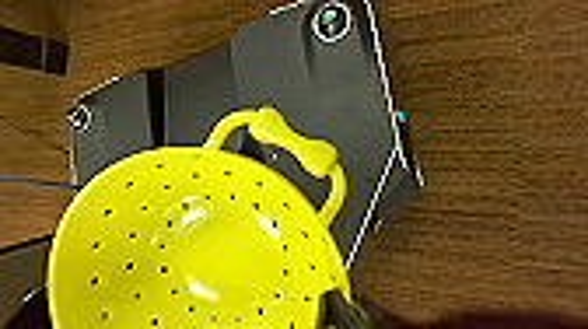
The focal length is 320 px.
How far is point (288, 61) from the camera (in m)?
0.464
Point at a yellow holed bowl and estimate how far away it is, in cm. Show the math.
Position in the image: (194, 246)
Opposite edges: (57, 238), (330, 238)
Size in the image = 330 - 57 = 273 px
True size ≈ 12.2 cm
Distance = focal length * true size / size in the image = 320 * 12.2 / 273 = 14.3 cm
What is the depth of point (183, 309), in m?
0.151
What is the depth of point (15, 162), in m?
1.162
